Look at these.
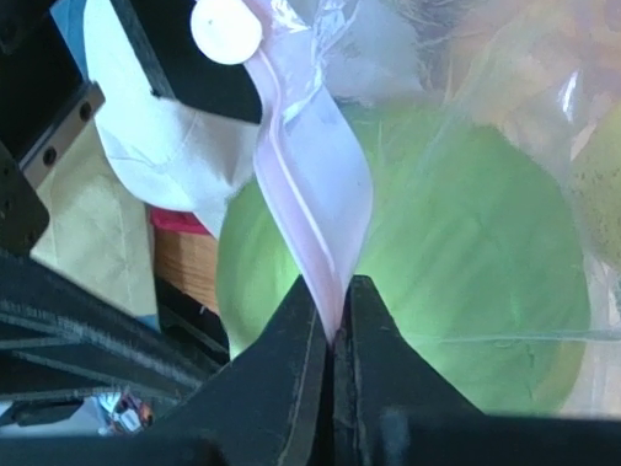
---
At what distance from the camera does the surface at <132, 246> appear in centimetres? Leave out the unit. 63.4
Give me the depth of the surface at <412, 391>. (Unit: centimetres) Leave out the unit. 8.9
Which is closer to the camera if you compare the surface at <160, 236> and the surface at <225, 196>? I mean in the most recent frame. surface at <225, 196>
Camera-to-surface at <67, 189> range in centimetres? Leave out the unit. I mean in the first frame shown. 61.3
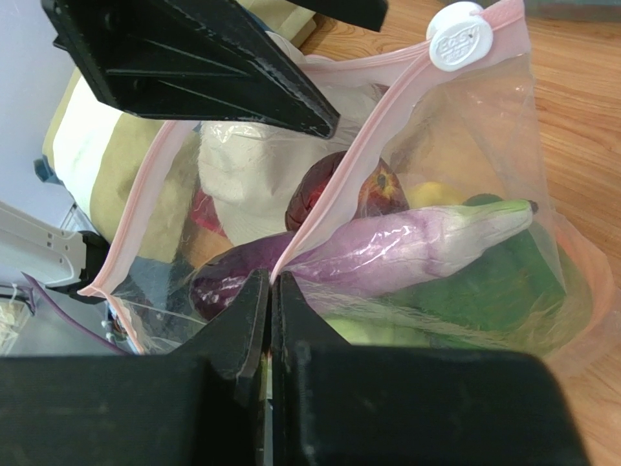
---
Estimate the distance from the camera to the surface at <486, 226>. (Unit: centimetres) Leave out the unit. 14.7
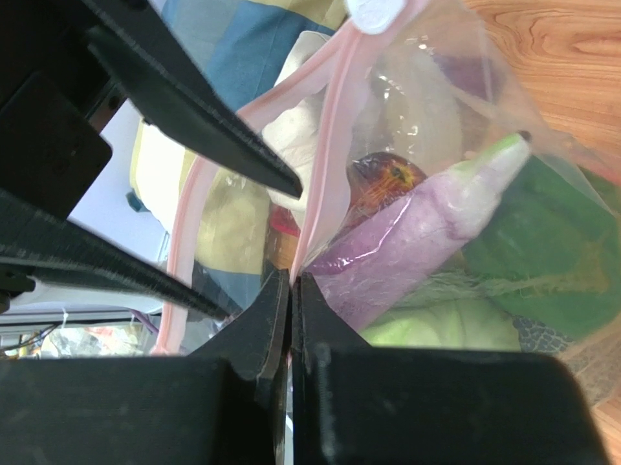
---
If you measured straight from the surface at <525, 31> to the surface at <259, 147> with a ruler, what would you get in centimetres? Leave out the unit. 36.7
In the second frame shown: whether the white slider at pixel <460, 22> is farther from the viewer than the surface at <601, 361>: no
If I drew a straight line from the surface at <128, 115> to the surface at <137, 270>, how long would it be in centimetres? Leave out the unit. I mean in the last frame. 72.4
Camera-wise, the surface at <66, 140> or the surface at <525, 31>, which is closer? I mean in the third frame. surface at <66, 140>
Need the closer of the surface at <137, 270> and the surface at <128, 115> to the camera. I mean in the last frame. surface at <137, 270>
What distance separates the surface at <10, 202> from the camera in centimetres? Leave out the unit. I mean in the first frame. 22.1
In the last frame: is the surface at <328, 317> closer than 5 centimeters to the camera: no
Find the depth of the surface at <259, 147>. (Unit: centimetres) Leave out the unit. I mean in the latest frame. 14.0
